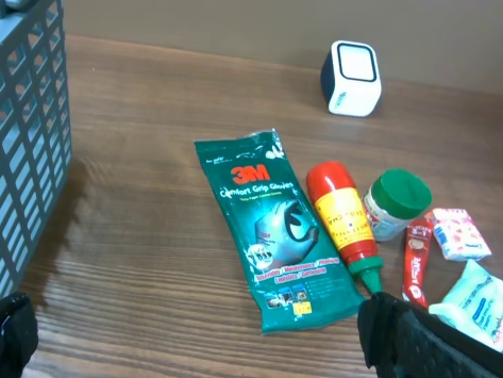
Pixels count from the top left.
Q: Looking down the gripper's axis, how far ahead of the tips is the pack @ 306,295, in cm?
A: 22.5 centimetres
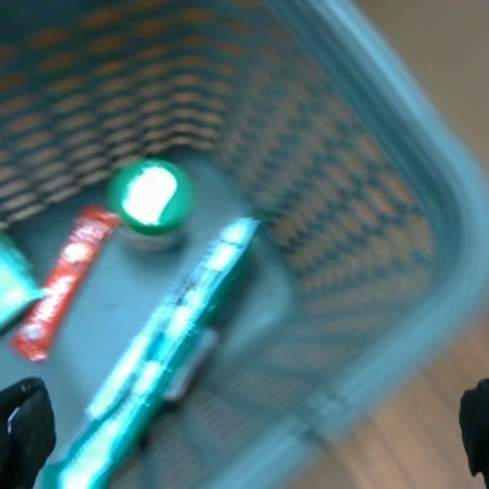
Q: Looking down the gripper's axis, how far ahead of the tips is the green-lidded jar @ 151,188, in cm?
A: 29.4 centimetres
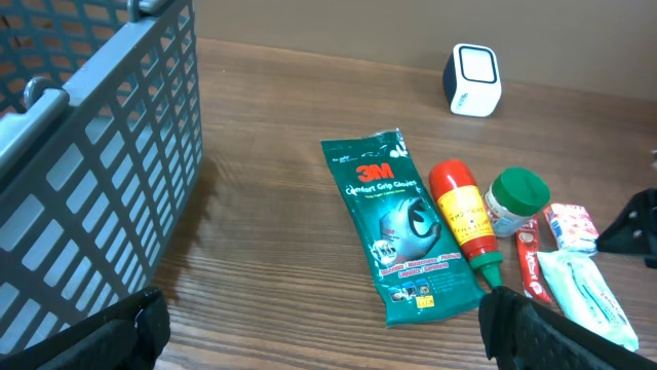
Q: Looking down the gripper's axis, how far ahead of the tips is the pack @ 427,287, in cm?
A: 22.7 centimetres
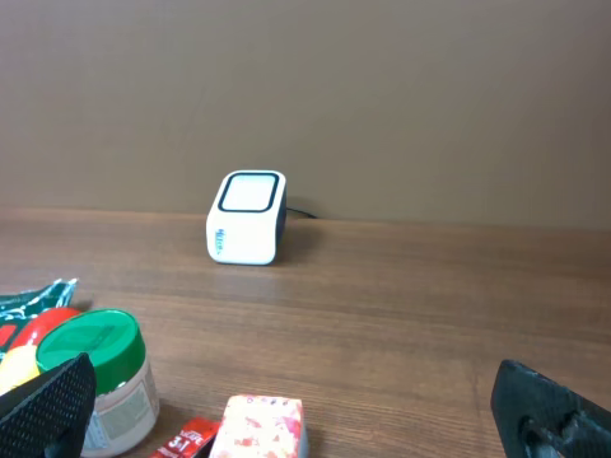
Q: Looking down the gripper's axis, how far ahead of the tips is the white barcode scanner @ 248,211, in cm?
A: 40.9 centimetres
